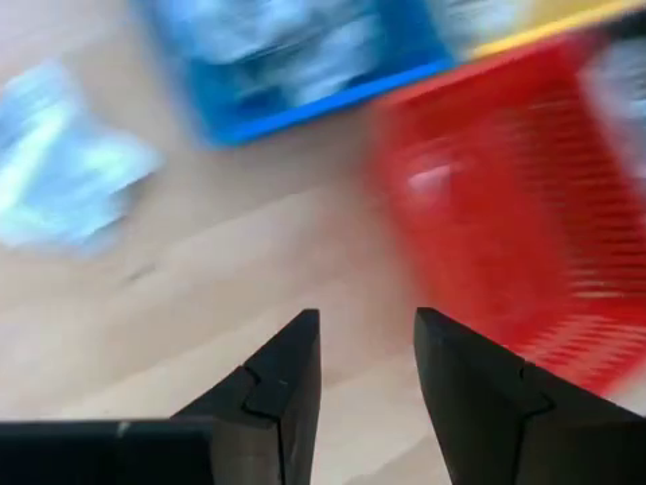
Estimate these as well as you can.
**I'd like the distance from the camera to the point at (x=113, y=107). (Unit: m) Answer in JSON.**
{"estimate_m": 0.196}

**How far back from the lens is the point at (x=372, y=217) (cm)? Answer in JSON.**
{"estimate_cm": 22.5}

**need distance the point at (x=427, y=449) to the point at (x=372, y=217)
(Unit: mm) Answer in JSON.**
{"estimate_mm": 121}

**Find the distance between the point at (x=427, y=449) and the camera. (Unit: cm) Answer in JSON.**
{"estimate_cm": 21.9}

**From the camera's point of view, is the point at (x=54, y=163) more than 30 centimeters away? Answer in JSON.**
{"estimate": false}

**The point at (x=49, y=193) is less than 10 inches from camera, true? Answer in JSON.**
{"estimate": true}

